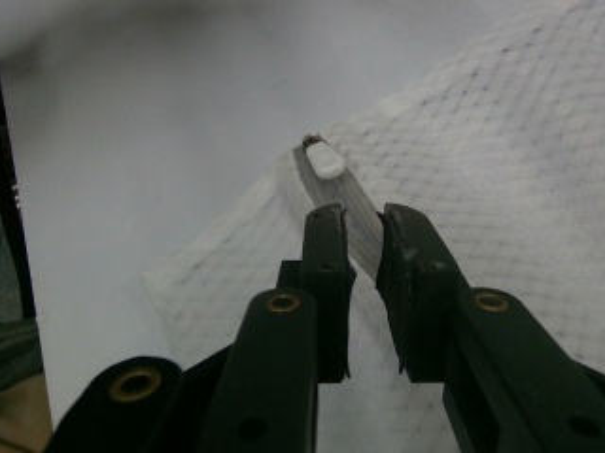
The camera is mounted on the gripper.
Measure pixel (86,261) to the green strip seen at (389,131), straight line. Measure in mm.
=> This photo doesn't show any green strip.
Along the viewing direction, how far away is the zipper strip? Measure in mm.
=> The range from the camera to the zipper strip is 144 millimetres.
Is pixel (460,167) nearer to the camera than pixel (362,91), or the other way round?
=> In the depth comparison of pixel (362,91) and pixel (460,167), the closer one is pixel (460,167).
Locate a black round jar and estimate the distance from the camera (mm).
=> I don't see any black round jar in this image.
